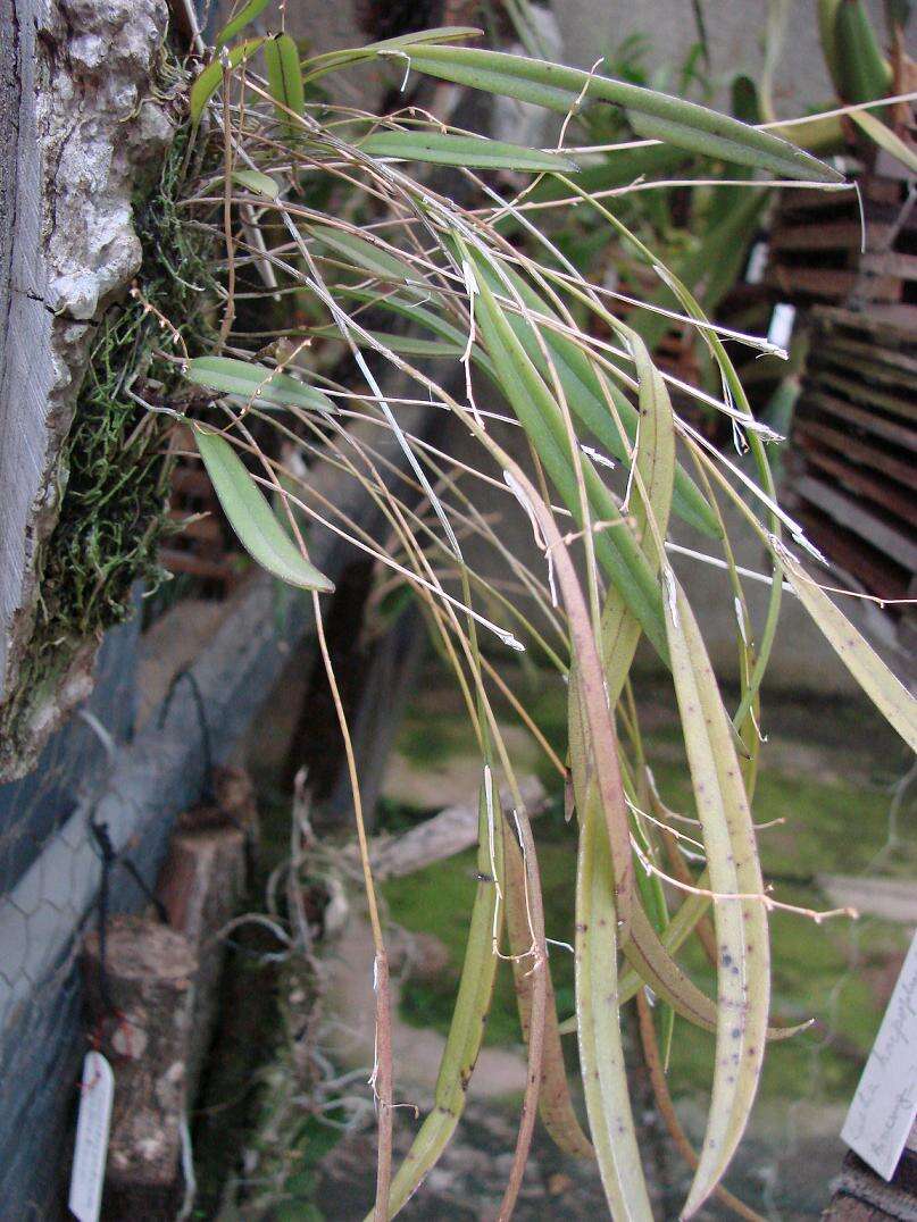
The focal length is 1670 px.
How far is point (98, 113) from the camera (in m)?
0.47
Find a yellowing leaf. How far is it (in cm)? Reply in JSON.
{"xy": [215, 77], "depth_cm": 47.1}
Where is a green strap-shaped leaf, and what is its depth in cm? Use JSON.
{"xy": [622, 94], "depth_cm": 48.9}
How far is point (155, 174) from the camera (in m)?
0.49
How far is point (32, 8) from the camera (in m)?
0.46
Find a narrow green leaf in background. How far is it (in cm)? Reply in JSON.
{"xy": [463, 151], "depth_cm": 49.4}
